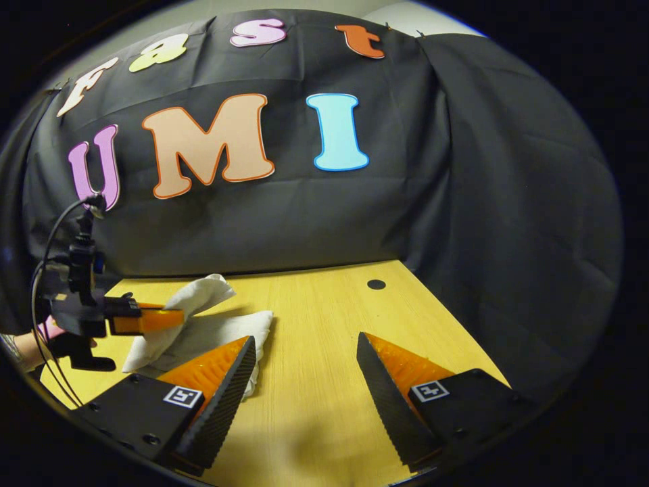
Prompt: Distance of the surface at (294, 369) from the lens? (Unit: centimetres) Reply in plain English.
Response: It's roughly 34.7cm from the lens.

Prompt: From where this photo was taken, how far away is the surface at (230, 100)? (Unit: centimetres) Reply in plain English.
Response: 47.5cm or so.

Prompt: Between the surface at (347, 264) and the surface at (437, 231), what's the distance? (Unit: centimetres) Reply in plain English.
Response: That's roughly 36.8cm.

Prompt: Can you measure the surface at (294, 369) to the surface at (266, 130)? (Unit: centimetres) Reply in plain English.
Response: Estimated: 70.6cm.

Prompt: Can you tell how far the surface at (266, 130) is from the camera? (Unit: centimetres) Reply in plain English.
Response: The surface at (266, 130) sits about 55.6cm away.

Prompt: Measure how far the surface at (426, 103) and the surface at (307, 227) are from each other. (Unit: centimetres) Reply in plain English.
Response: Approximately 68.5cm.

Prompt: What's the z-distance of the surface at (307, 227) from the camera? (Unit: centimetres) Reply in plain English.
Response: Maybe 67.5cm.

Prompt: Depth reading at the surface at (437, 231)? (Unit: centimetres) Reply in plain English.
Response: Roughly 72.5cm from the viewpoint.

